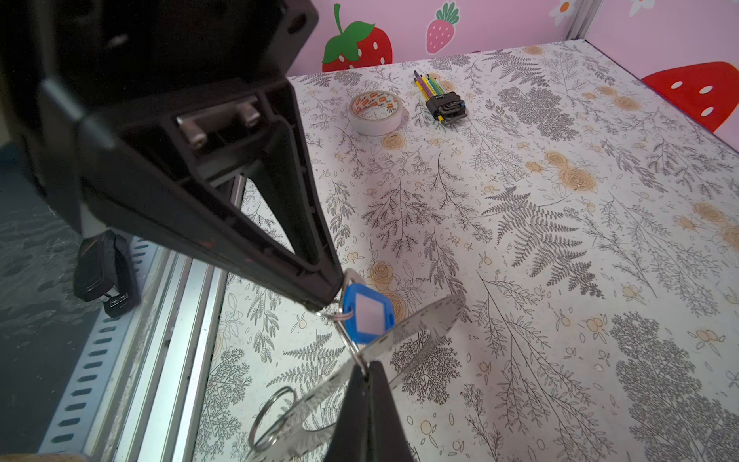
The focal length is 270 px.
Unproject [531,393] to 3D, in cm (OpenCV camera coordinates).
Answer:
(14.3, 13.4, 23.6)

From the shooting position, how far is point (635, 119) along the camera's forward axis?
0.428 meters

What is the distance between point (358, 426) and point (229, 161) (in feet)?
0.282

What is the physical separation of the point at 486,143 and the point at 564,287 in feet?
0.755

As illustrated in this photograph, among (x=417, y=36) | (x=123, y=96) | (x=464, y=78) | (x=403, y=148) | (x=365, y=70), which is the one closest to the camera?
(x=123, y=96)

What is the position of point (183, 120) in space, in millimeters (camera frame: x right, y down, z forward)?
(-48, -27, 69)

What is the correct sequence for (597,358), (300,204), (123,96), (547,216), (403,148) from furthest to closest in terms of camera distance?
(403,148), (547,216), (597,358), (300,204), (123,96)

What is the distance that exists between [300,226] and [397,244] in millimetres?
226

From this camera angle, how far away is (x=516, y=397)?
23.6 cm

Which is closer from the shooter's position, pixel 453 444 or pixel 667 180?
pixel 453 444

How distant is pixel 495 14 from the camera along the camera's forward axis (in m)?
0.586

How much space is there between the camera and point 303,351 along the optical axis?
0.265 metres

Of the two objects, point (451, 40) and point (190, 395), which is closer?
point (190, 395)

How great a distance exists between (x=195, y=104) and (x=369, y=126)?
381 mm

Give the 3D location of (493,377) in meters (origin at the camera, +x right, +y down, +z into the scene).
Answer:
(0.113, 0.125, 0.245)

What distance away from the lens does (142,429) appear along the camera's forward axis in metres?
0.241

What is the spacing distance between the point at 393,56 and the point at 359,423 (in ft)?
2.329

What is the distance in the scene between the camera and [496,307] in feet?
0.914

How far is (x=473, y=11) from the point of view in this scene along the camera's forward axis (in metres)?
0.576

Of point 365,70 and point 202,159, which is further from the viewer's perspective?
point 365,70

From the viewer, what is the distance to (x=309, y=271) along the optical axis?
0.098 metres

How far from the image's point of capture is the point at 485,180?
1.232ft

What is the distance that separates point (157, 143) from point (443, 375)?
0.262m
